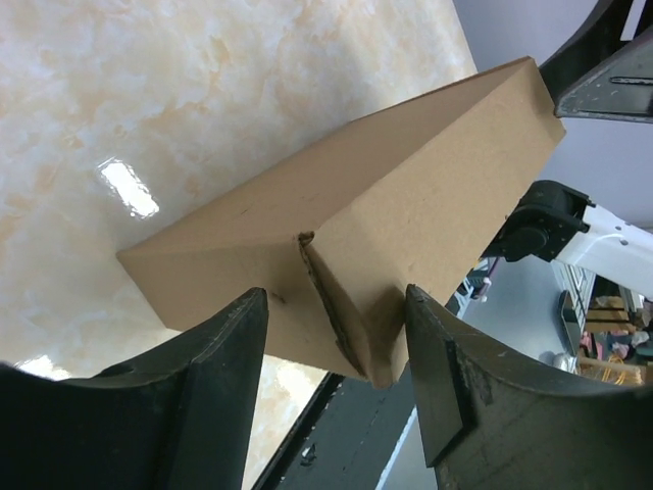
Query: State the distance between the gripper fingertips and the cardboard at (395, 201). Answer in cm. No need to be exact.
Result: 4
